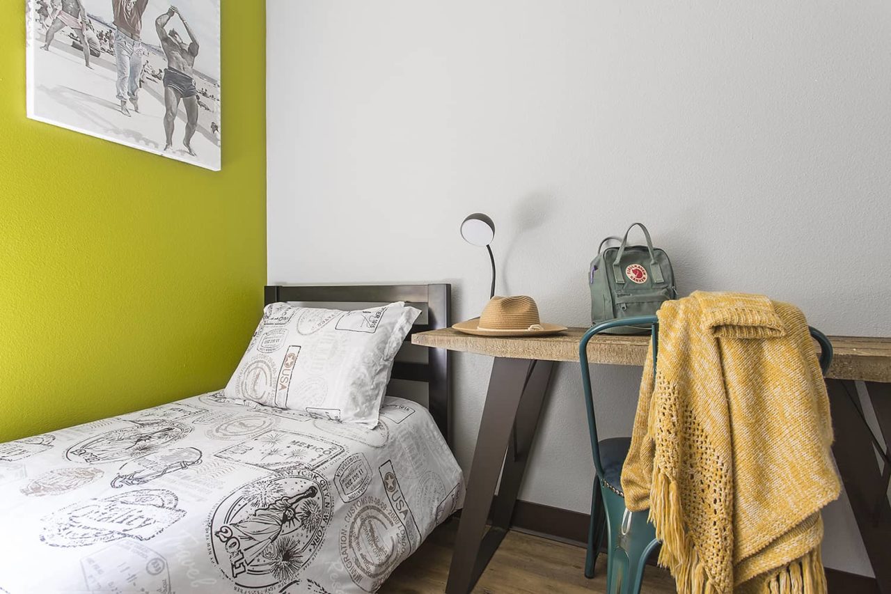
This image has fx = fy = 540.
The teal backpack near column 629, row 282 has a width of twenty-five centimetres.
The true width of the teal chair near column 608, row 482 is fifty-three centimetres.
The estimate for the length of the straw hat near column 509, row 319 is thirty-one centimetres.
The segment joining the teal chair near column 608, row 482 and the white pillow near column 324, row 359 has a length of eighty-nine centimetres.
